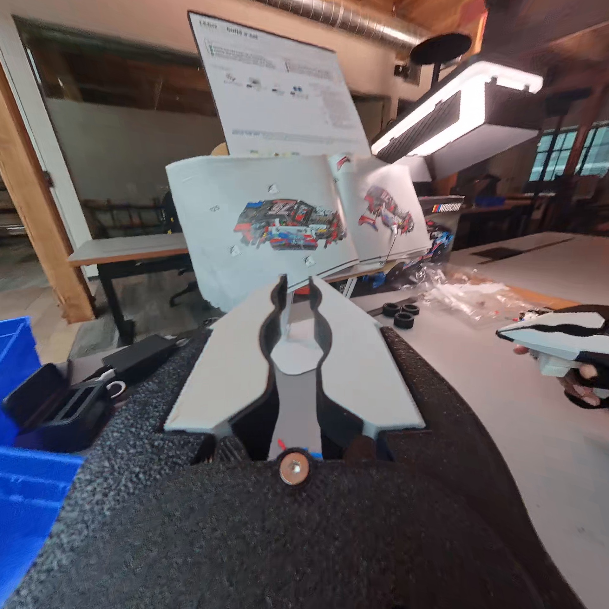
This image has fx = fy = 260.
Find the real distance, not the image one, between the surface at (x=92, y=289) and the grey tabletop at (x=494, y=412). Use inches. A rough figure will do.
Estimated: 143 in.
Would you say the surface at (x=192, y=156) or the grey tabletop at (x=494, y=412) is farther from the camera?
I'd go with the surface at (x=192, y=156).
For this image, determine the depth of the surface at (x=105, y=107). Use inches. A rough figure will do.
Its depth is about 114 in.
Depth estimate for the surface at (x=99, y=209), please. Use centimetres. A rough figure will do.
The depth is 311 cm.
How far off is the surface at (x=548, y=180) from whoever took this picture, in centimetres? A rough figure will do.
Somewhere near 400 cm.
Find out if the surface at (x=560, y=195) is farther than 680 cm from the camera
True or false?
false
